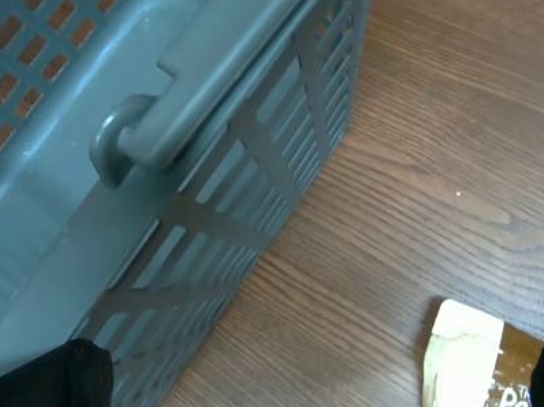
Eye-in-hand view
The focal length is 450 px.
How far forward of the tool tip is the grey plastic basket at column 118, row 256, along the tool axis, in millimetres? Digits only.
Answer:
9
hmm, the grey plastic basket at column 118, row 256... left of my hand or right?
Answer:
left
